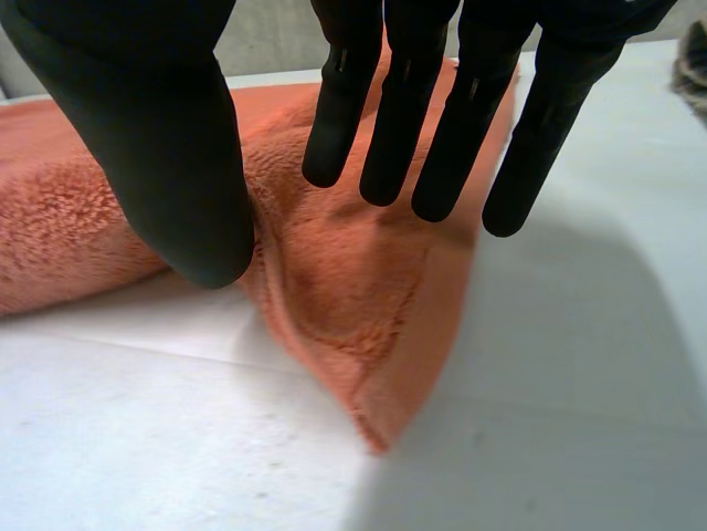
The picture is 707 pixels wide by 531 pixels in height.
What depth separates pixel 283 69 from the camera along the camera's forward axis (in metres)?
0.626

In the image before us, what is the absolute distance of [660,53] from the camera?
1.348 ft

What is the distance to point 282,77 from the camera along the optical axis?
0.599 m

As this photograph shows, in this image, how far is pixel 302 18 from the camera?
1.911 ft

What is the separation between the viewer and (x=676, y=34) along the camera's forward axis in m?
0.475

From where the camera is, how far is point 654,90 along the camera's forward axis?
0.304 meters

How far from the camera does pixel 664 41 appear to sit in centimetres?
46.8

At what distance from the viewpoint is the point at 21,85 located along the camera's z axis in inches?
30.87

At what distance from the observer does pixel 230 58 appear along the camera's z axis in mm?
642
